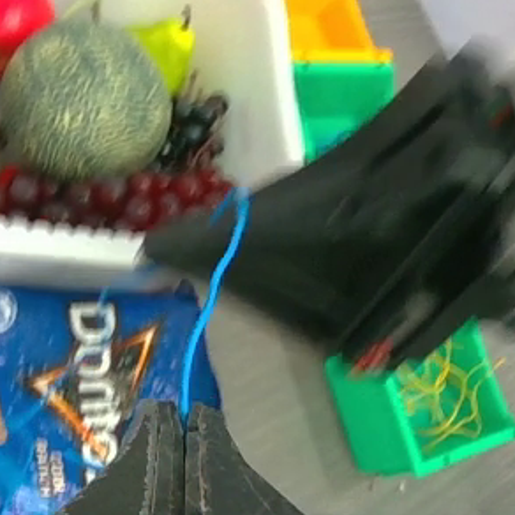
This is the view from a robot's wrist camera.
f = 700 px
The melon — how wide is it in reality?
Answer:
approximately 11.5 cm
